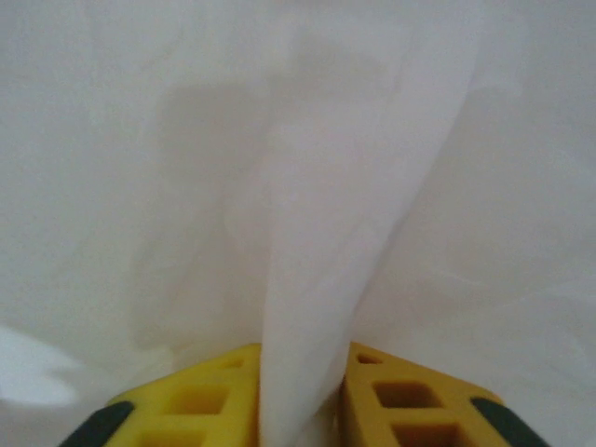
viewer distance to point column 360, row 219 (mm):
98
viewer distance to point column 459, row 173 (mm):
105
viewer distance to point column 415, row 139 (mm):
99
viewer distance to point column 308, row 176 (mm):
97
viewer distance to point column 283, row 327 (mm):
83
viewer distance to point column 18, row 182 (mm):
90
